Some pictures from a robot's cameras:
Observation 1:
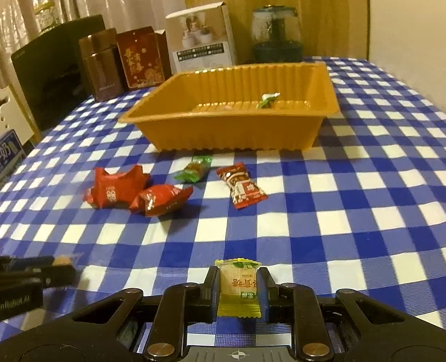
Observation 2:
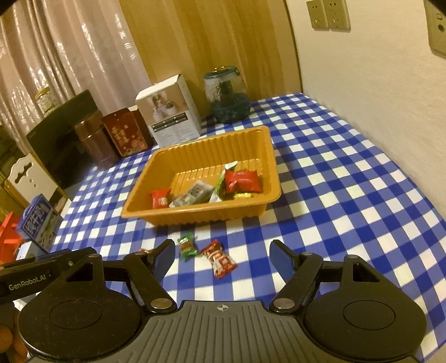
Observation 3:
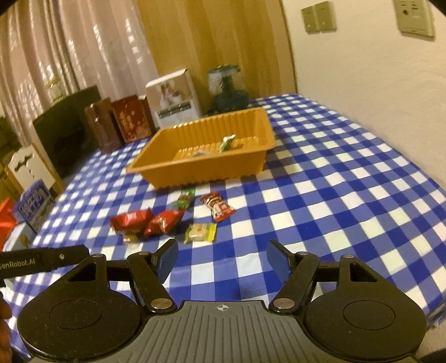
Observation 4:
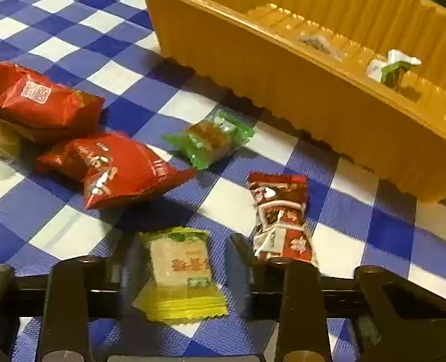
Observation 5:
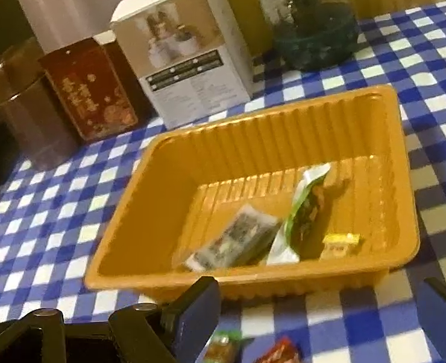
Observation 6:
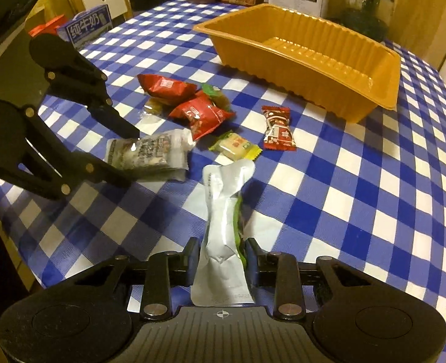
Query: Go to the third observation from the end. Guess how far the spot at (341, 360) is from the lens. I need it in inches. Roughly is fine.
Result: 6 inches
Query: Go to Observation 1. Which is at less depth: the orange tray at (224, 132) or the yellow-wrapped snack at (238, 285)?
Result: The yellow-wrapped snack
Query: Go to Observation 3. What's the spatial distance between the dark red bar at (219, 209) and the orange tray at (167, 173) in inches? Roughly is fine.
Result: 5 inches
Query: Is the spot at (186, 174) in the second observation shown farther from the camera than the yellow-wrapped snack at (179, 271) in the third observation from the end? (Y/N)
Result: Y
